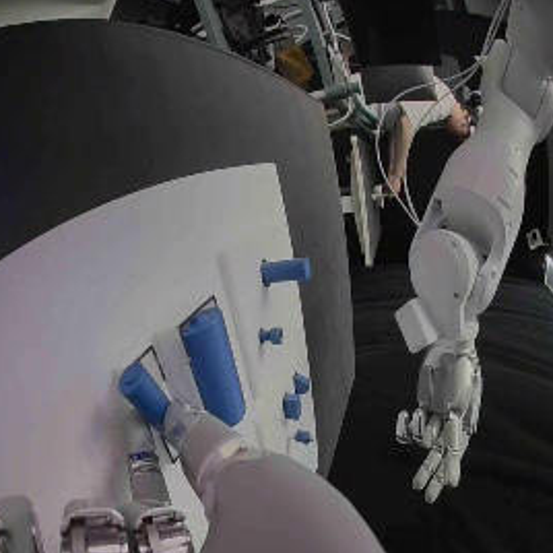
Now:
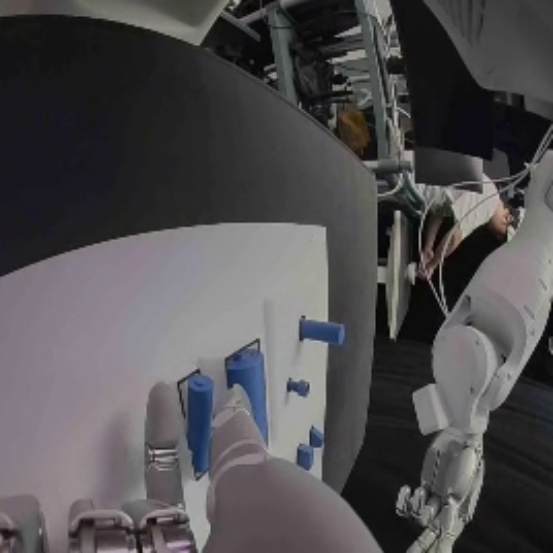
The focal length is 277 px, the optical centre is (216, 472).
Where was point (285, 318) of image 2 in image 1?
[244, 267]
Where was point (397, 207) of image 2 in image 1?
[352, 132]
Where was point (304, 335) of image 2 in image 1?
[268, 279]
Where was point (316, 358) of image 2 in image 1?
[287, 300]
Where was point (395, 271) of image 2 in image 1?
[360, 196]
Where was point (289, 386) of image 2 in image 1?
[262, 337]
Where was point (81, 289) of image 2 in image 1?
[12, 301]
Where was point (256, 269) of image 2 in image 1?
[204, 223]
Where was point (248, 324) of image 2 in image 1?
[201, 284]
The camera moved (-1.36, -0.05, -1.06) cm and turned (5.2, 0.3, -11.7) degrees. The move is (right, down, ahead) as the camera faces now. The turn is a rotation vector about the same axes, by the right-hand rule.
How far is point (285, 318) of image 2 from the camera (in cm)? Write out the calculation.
Same point in image 1: (244, 267)
Lens distortion: too large to triangulate
Depth ≈ 23.8 cm
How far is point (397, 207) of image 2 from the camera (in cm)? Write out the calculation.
Same point in image 1: (352, 132)
Lens distortion: too large to triangulate
Depth ≈ 113.5 cm
